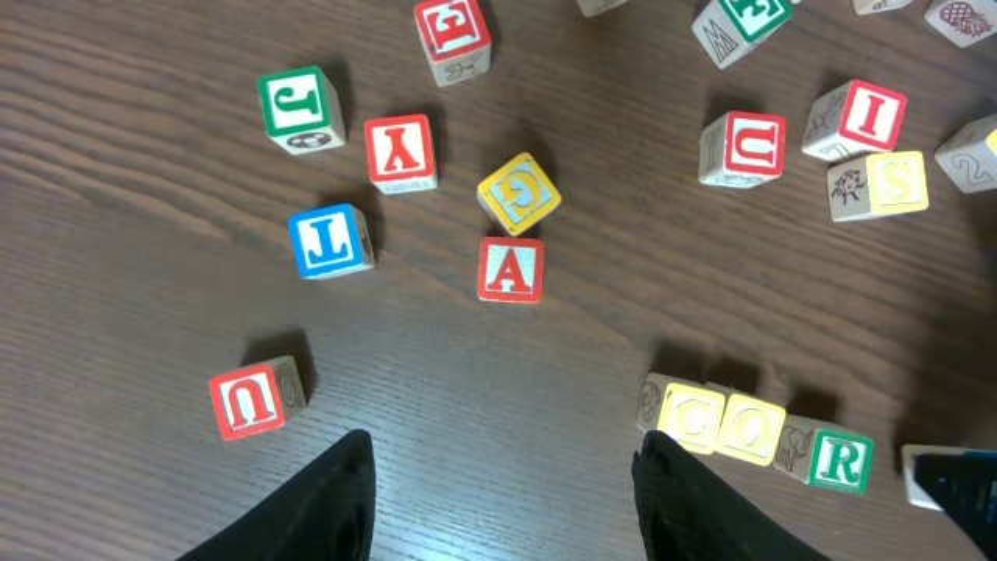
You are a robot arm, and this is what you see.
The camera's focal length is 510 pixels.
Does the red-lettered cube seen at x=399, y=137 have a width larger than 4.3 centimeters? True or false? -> false
